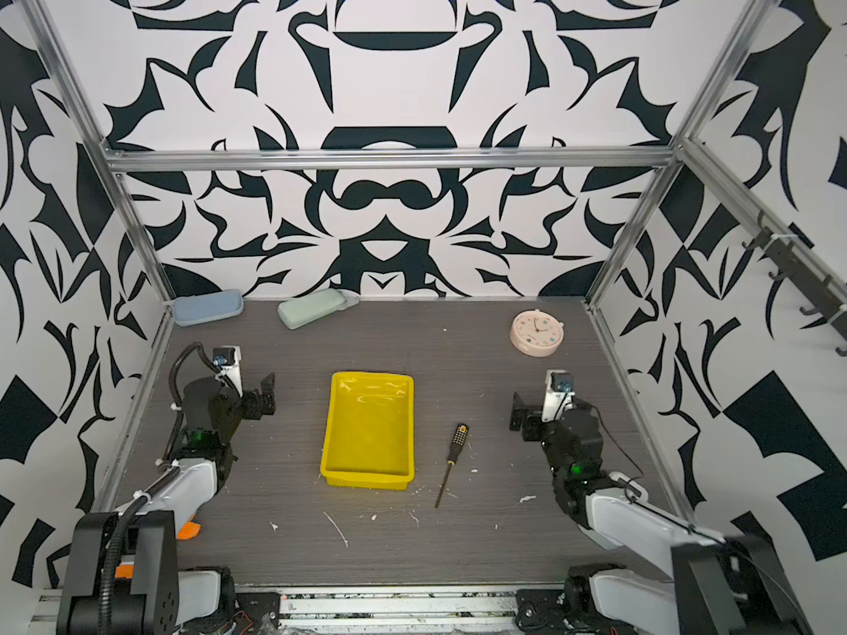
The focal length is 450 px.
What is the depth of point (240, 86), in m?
0.853
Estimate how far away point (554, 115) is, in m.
0.906
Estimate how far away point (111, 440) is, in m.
1.021
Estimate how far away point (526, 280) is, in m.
1.240
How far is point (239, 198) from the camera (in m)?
1.034
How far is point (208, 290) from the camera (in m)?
1.251
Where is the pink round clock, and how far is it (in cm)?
(538, 332), 112.9 cm
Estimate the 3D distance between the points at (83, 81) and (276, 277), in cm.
57.2
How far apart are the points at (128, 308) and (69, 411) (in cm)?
30.5
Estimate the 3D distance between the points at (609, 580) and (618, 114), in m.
0.854
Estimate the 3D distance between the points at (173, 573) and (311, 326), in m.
0.765
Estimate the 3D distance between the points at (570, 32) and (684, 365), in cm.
68.2
